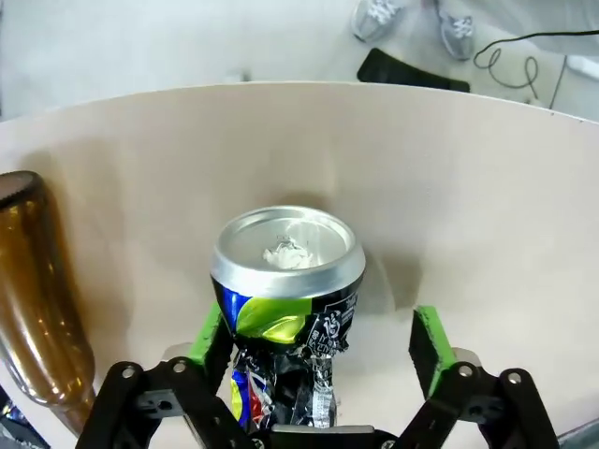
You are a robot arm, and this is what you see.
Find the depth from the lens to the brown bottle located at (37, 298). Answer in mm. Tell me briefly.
The brown bottle located at (37, 298) sits about 118 mm away.
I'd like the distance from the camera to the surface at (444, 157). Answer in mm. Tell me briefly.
The camera is 124 mm from the surface at (444, 157).
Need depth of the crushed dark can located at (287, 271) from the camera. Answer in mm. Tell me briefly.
It's 97 mm away.
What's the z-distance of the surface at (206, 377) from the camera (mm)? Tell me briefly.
Looks like 107 mm.
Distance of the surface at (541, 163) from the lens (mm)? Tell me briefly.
About 122 mm from the camera.
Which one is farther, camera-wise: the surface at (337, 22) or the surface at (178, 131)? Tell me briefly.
Farther: the surface at (337, 22)
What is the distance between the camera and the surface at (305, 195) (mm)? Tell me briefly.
About 132 mm from the camera.
